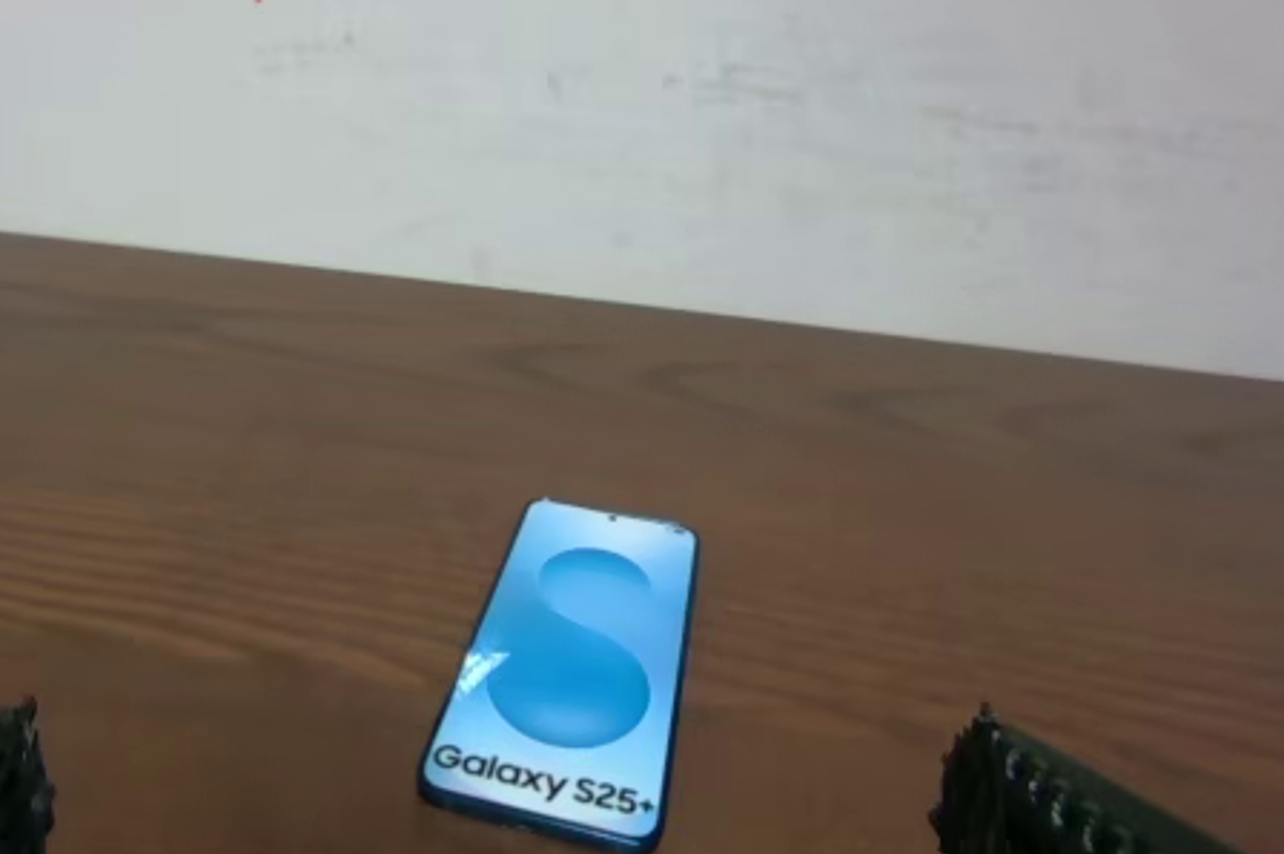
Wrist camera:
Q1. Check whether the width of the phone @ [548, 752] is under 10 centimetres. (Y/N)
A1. Y

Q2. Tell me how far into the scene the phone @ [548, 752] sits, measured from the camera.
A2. Roughly 29.1 centimetres from the viewpoint.

